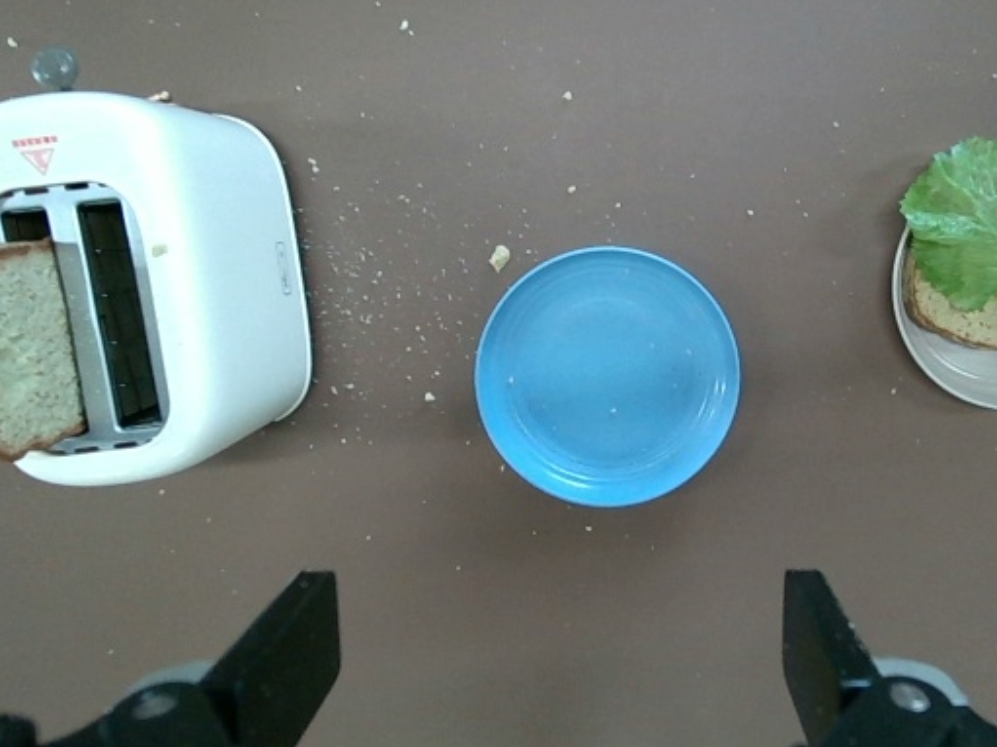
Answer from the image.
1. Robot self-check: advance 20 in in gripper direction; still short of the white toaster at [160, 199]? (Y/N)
N
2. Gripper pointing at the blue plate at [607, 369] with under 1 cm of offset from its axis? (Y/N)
N
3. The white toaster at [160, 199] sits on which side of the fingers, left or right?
left
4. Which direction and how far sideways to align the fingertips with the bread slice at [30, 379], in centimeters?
left by 29.3 cm
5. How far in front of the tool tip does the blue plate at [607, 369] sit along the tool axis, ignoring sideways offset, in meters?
~0.419 m
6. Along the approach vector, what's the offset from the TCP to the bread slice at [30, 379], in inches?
~8.9 in
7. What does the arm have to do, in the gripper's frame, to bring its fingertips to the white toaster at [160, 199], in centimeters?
left by 23.6 cm, up by 9.6 cm, forward by 25.5 cm
